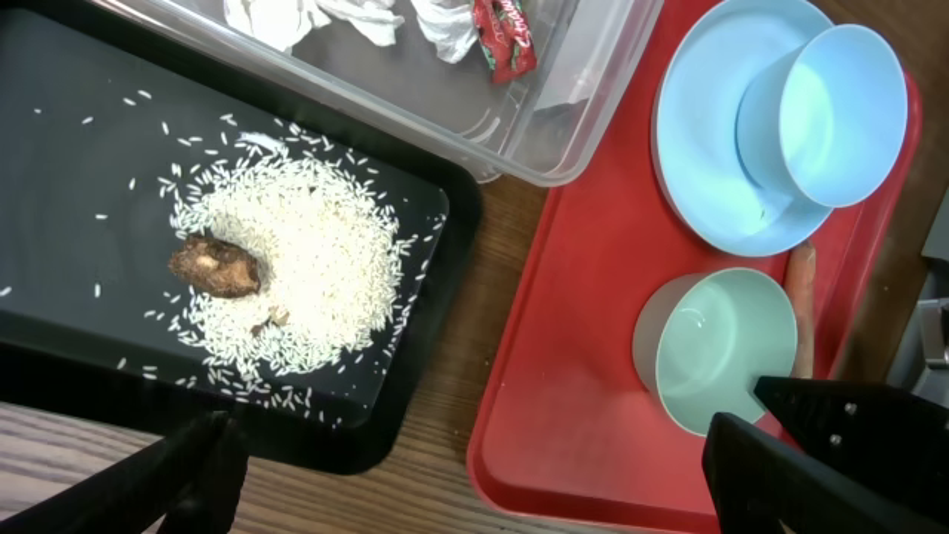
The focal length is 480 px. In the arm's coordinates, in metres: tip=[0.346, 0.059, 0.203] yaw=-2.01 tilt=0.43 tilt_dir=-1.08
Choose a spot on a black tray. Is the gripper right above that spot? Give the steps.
Black tray: at (70, 334)
Going straight down, the gripper lands at: (382, 284)
Offset right in the image ≈ -0.167 m
Offset up in the image ≈ -0.022 m
Image right, in the arm's axes = (cos(yaw), sin(yaw)) = (cos(-2.01), sin(-2.01)) = (-0.425, -0.905)
Image up, in the arm's axes = (-sin(yaw), cos(yaw)) = (0.905, -0.425)
Move = offset right * image right + offset up * image up = -0.167 * (-0.425, -0.905) + (-0.022) * (0.905, -0.425) = (0.051, 0.160) m
New position = tip + move = (0.346, 0.059) + (0.051, 0.160) = (0.397, 0.219) m
Distance to move = sqrt(0.051^2 + 0.160^2) = 0.168 m
Lined up (within 0.02 m)? 0.168 >= 0.02, so no
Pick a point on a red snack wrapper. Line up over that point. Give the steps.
Red snack wrapper: at (506, 64)
Going straight down, the gripper lands at: (382, 284)
Offset right in the image ≈ 0.066 m
Offset up in the image ≈ 0.127 m
Image right, in the arm's axes = (cos(yaw), sin(yaw)) = (cos(-2.01), sin(-2.01)) = (-0.425, -0.905)
Image up, in the arm's axes = (-sin(yaw), cos(yaw)) = (0.905, -0.425)
Move = offset right * image right + offset up * image up = 0.066 * (-0.425, -0.905) + 0.127 * (0.905, -0.425) = (0.087, -0.114) m
New position = tip + move = (0.346, 0.059) + (0.087, -0.114) = (0.433, -0.055) m
Distance to move = sqrt(0.087^2 + (-0.114)^2) = 0.143 m
Lined up before the move (within 0.02 m)? 0.143 >= 0.02, so no
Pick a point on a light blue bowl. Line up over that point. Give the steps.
Light blue bowl: at (825, 104)
Going straight down, the gripper lands at: (382, 284)
Offset right in the image ≈ 0.332 m
Offset up in the image ≈ 0.130 m
Image right, in the arm's axes = (cos(yaw), sin(yaw)) = (cos(-2.01), sin(-2.01)) = (-0.425, -0.905)
Image up, in the arm's axes = (-sin(yaw), cos(yaw)) = (0.905, -0.425)
Move = offset right * image right + offset up * image up = 0.332 * (-0.425, -0.905) + 0.130 * (0.905, -0.425) = (-0.023, -0.356) m
New position = tip + move = (0.346, 0.059) + (-0.023, -0.356) = (0.323, -0.297) m
Distance to move = sqrt((-0.023)^2 + (-0.356)^2) = 0.357 m
Lined up before the move (within 0.02 m)? 0.357 >= 0.02, so no
